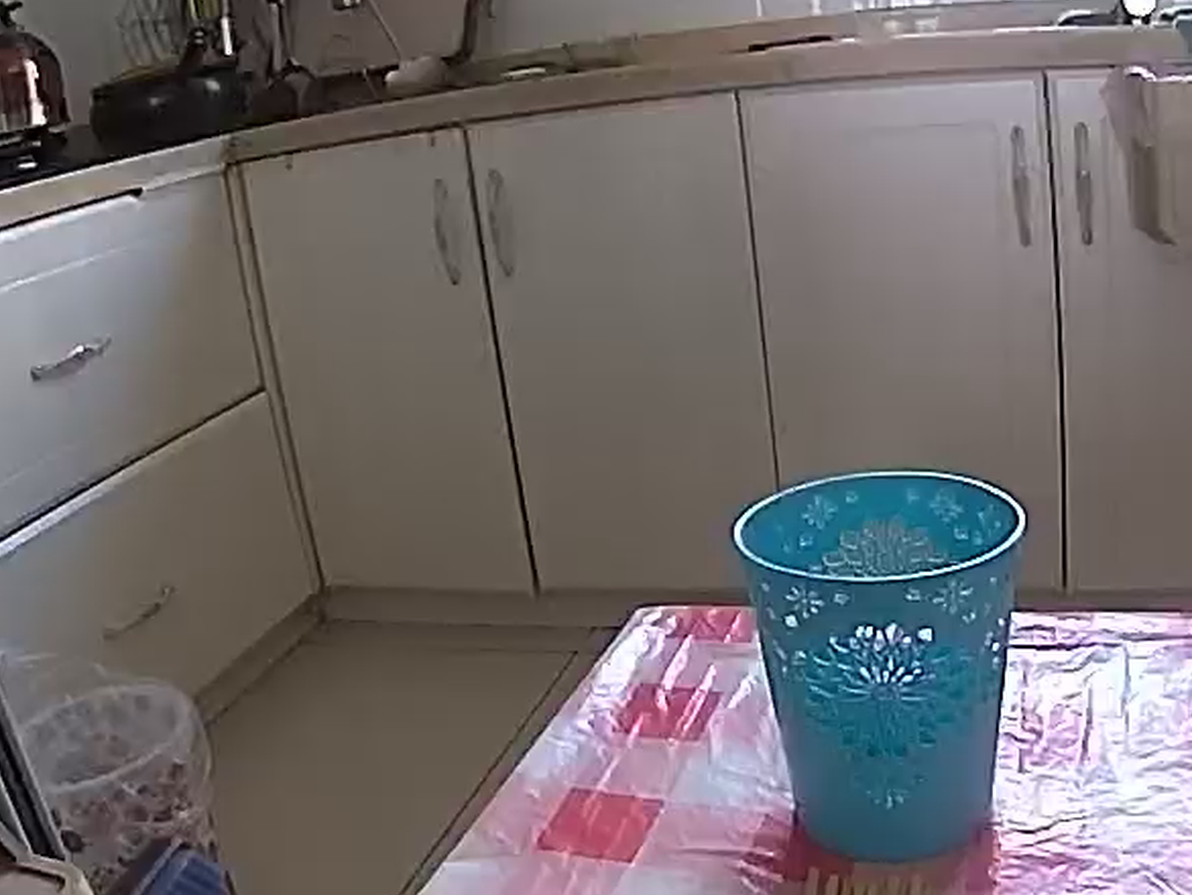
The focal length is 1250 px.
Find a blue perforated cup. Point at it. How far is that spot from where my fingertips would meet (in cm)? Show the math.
Where the fingertips would meet: pixel (749, 848), depth ≈ 12.9 cm
Blue perforated cup: pixel (916, 676), depth ≈ 52.9 cm
Ahead = object depth - fingertip depth = 52.9 - 12.9 = 40.0 cm
Right of the fingertips ≈ 7.5 cm
Down from the fingertips ≈ 3.7 cm
Straight-line distance = √(ahead² + right² + down²) = √(40.0² + 7.5² + 3.7²) = 40.9 cm
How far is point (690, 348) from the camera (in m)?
1.571
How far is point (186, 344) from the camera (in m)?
1.551
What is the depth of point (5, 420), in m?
1.222
